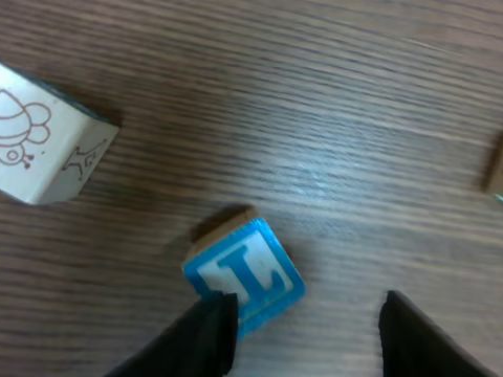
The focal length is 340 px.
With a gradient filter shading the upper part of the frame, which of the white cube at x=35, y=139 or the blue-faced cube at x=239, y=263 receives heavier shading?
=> the white cube
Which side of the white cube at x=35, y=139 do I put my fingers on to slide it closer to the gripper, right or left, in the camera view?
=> left
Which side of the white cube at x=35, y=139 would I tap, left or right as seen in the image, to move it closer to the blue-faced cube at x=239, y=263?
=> left
